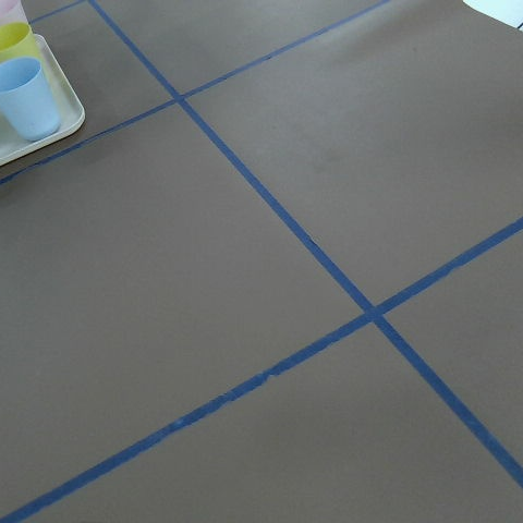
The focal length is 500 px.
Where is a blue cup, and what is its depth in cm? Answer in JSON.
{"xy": [16, 86], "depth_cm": 65.2}
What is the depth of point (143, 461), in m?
0.39
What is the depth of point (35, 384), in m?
0.45
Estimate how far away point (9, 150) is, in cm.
66.9
